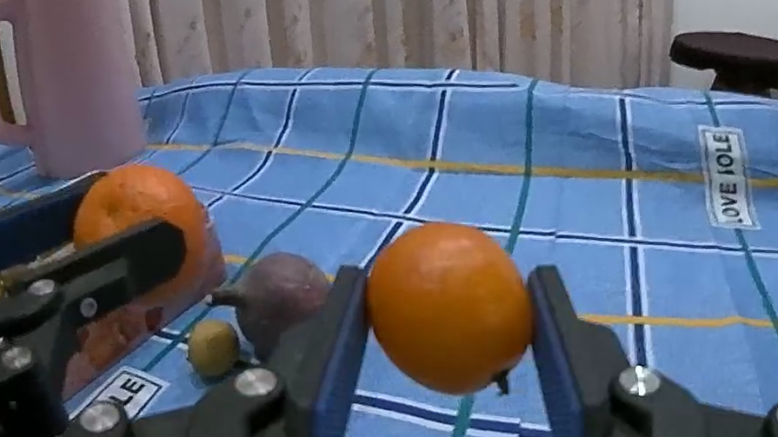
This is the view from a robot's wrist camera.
**If the small orange seen at 447,296 and the purple fruit seen at 282,288 were accidentally swapped, on which side of the small orange seen at 447,296 would the purple fruit seen at 282,288 then be, right or left?**
right

**If the small orange seen at 447,296 and the purple fruit seen at 282,288 traded places, would the purple fruit seen at 282,288 then be on the left or right of the small orange seen at 447,296 in the photo?**
right

